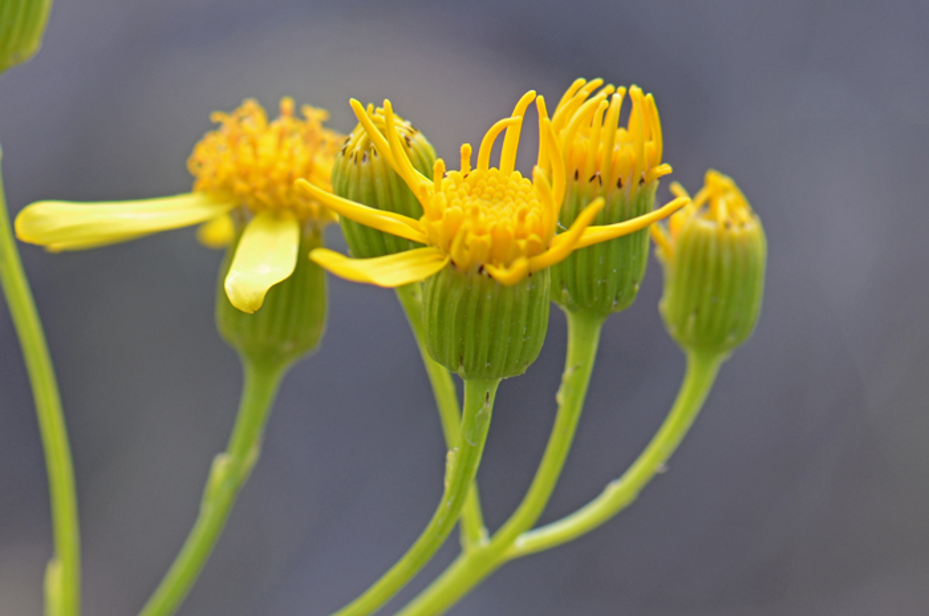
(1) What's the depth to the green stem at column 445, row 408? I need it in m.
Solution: 0.075 meters.
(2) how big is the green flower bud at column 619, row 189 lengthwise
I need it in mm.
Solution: 12 millimeters.
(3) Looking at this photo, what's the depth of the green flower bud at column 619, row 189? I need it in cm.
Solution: 6.8 centimeters.
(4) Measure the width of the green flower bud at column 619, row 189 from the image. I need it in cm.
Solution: 0.5 centimeters.
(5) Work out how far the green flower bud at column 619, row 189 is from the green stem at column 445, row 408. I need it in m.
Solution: 0.017 meters.
